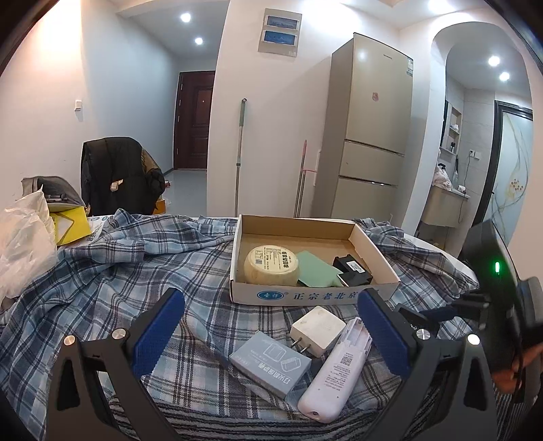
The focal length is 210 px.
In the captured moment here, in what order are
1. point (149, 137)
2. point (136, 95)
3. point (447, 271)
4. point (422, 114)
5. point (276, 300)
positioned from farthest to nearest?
point (149, 137)
point (136, 95)
point (422, 114)
point (447, 271)
point (276, 300)

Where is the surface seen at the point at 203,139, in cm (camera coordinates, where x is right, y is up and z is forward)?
(-138.6, 184.6, 385.0)

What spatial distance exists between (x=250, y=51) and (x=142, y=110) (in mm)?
1984

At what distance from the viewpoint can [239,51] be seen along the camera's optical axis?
4.042ft

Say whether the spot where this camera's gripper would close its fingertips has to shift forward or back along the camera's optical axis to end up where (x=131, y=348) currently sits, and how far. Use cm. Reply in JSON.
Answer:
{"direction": "back", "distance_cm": 7.6}

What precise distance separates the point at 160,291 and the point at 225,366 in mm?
129

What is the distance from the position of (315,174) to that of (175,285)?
1710 millimetres

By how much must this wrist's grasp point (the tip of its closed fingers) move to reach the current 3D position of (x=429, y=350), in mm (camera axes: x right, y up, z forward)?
(58, -9, -81)

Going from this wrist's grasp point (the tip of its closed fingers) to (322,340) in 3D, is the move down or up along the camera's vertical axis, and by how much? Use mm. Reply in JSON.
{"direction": "down", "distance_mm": 81}

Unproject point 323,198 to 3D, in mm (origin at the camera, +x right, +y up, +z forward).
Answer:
(414, 241, 1607)

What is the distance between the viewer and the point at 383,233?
0.45 metres

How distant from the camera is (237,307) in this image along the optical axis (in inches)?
9.73

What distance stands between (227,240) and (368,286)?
10.15 inches

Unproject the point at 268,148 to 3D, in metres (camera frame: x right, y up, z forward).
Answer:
(-0.025, 0.669, 1.641)

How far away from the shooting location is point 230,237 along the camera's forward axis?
39.3cm

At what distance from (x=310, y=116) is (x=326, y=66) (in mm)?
512

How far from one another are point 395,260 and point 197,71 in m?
4.67

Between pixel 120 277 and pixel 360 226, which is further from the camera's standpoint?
pixel 360 226

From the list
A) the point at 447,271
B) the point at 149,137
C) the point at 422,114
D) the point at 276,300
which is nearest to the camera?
the point at 276,300

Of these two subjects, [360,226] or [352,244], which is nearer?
[352,244]

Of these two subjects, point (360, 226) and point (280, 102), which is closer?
point (360, 226)

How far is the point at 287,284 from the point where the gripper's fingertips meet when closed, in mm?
124

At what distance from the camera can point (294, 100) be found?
4.845 feet

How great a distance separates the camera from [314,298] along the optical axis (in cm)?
25.1

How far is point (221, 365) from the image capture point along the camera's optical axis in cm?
17.1

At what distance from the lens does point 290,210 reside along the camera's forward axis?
189.8 centimetres

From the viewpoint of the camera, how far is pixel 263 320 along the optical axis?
234mm
